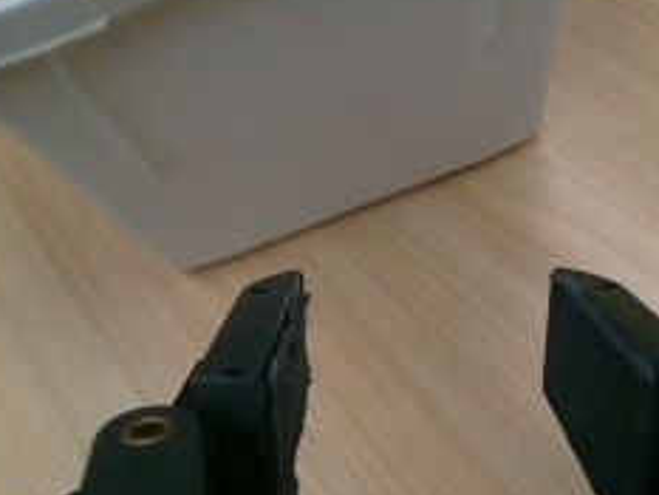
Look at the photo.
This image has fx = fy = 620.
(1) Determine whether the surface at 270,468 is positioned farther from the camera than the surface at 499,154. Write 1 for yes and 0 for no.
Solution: 0
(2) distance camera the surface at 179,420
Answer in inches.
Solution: 3
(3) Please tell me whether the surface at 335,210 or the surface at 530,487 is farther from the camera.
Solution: surface at 335,210
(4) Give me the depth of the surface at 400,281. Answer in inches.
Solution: 9
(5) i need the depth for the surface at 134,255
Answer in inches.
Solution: 10
